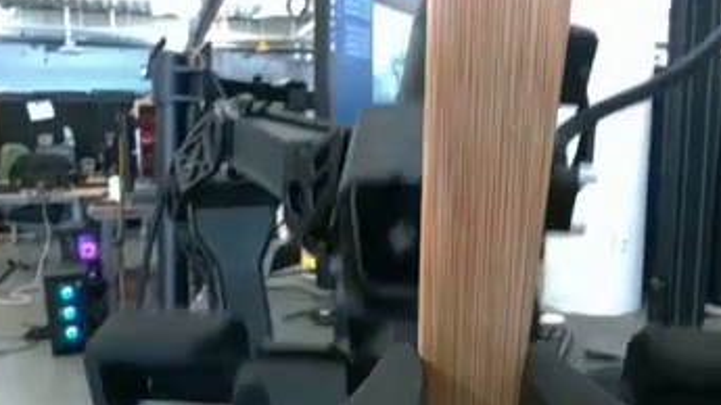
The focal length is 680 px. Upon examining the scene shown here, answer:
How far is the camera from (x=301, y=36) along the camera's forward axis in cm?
466.3

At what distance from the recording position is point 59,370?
369.9 cm

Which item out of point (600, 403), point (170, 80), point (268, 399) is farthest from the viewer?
point (170, 80)

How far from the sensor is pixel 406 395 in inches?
3.26

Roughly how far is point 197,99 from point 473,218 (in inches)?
38.79

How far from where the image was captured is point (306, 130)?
0.427 metres

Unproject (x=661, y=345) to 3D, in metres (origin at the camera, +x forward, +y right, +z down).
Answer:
(0.167, 0.078, 0.037)

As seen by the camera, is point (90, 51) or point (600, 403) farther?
point (90, 51)

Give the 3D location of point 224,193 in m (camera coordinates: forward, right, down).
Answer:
(0.530, -0.103, -0.006)

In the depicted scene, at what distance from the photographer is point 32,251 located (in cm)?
544.1

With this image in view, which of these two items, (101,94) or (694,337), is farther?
(101,94)

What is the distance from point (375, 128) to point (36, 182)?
537.8 centimetres

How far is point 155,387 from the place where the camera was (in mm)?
187

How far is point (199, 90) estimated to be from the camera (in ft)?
3.370

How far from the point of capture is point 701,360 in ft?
0.526

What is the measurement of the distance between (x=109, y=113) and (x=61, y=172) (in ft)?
1.787

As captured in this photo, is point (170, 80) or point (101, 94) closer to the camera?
point (170, 80)

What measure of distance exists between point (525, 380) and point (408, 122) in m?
0.105

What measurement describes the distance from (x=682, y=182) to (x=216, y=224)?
38.0 cm

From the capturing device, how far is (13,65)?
16.921 ft

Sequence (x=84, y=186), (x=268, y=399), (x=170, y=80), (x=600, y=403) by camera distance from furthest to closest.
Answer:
(x=84, y=186), (x=170, y=80), (x=268, y=399), (x=600, y=403)

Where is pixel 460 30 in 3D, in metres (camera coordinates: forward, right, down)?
(0.083, 0.012, -0.021)
